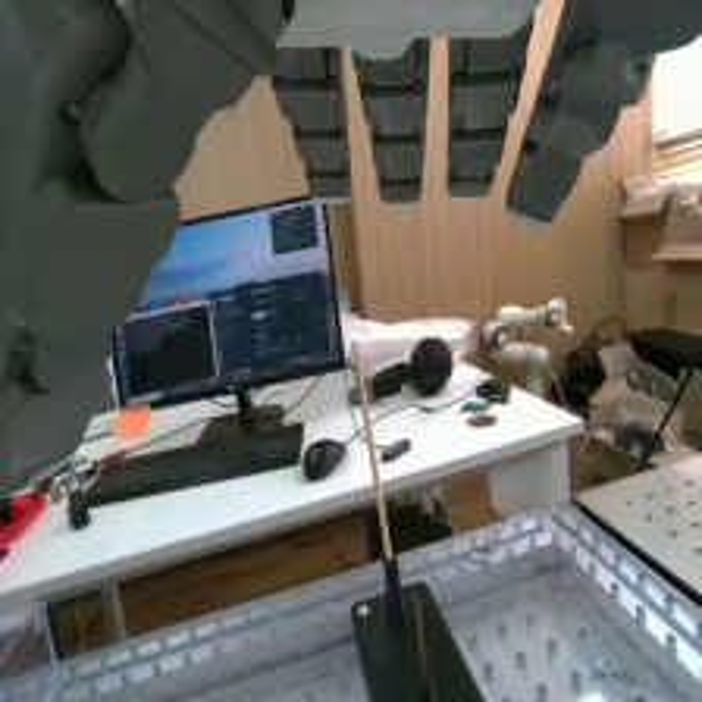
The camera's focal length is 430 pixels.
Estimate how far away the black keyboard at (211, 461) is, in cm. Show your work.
Actual size ≈ 42.9 cm
Edge pixels: (90, 487), (298, 444)
Size in pixels = √((298 − 90)² + (487 − 444)²) = 212 px
Depth = focal length × actual size ÷ size in pixels = 430 × 42.9 ÷ 212 = 87.0 cm
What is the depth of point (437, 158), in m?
2.658
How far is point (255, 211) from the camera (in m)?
1.024
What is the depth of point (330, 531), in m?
2.088
